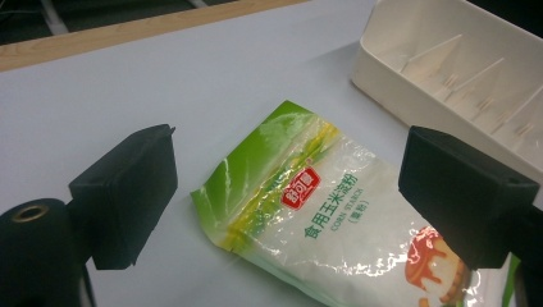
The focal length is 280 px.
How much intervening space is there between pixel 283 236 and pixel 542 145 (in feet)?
1.08

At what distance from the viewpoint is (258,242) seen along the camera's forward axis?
0.19 metres

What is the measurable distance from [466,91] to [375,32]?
134 mm

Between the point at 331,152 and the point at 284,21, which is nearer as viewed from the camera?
the point at 331,152

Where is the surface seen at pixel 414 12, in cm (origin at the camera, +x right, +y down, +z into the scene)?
(18.0, -17.9, 34.9)

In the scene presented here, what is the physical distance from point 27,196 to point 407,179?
0.23 m

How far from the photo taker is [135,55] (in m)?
0.30

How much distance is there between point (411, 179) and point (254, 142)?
0.16 meters

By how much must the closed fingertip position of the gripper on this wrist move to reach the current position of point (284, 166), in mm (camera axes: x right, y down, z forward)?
(6, 15, 118)

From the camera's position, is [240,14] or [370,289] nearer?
[370,289]

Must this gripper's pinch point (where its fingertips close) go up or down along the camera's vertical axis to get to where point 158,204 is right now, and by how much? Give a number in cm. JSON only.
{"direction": "down", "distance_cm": 2.0}

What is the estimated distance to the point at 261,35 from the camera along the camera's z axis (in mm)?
379

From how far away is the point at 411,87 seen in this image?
27.4cm

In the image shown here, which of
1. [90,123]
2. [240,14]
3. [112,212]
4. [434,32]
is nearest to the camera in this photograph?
[112,212]

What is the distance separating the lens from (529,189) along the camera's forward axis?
0.06m

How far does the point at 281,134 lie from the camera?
243mm

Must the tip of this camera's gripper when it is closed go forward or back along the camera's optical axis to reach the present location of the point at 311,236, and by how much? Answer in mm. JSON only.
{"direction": "forward", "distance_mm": 85}

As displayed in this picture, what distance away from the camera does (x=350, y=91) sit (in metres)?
0.33

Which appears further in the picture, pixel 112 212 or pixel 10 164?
pixel 10 164

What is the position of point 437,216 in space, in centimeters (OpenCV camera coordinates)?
(4.9, 1.9, 8.2)

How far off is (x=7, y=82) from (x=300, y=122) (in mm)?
266

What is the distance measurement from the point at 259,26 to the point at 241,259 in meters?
0.33

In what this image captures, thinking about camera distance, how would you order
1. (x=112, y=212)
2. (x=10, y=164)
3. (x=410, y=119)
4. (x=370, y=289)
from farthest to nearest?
(x=410, y=119), (x=10, y=164), (x=370, y=289), (x=112, y=212)

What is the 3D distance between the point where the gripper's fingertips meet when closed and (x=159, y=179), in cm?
4.7

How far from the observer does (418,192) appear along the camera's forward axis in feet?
0.29

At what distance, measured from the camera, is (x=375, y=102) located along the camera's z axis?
0.33 m

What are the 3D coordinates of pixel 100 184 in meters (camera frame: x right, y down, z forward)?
(-0.039, 0.007, 0.062)
